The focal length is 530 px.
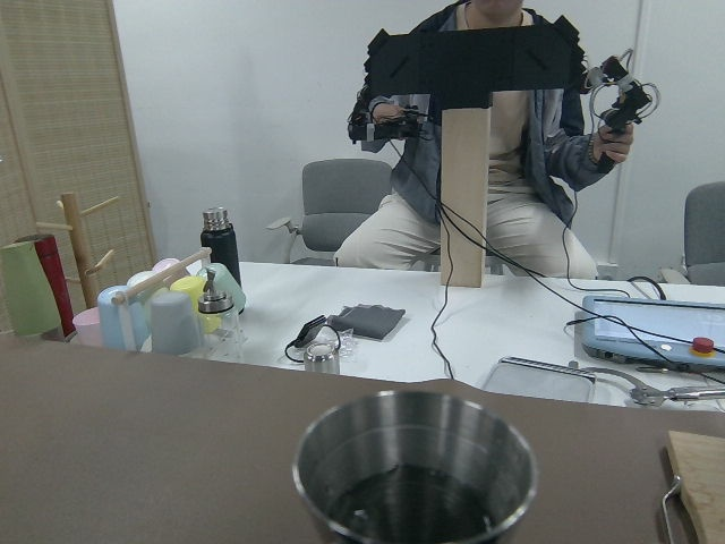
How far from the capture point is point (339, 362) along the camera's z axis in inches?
33.81

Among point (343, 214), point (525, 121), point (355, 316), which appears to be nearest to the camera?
point (355, 316)

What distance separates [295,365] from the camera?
35.84 inches

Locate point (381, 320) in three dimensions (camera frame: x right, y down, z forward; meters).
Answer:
(0.035, 0.088, 1.030)

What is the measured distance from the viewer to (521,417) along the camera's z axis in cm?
57.1

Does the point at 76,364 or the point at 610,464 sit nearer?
the point at 610,464

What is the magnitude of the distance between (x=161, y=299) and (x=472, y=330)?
0.56 meters

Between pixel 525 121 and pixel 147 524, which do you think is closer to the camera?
pixel 147 524

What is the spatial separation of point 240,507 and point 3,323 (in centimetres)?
112.5

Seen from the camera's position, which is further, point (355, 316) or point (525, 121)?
point (525, 121)

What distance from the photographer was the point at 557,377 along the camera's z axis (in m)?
0.77

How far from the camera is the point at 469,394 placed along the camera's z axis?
1.988 ft

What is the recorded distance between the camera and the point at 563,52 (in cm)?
103.2

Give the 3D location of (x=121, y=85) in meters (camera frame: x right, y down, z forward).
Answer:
(-0.844, -0.663, 1.840)

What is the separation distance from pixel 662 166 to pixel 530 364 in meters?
1.72

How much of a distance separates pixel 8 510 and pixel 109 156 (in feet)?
5.26

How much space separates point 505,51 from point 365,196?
1369mm

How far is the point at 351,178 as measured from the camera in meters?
2.37

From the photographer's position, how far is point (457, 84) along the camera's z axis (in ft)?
3.56

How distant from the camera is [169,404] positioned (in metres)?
0.63

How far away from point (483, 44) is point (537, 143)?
1.512 feet

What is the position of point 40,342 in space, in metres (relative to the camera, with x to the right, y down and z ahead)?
(-0.495, 0.104, 0.806)

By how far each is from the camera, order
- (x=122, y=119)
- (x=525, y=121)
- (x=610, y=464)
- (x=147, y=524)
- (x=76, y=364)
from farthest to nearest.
(x=122, y=119) → (x=525, y=121) → (x=76, y=364) → (x=610, y=464) → (x=147, y=524)
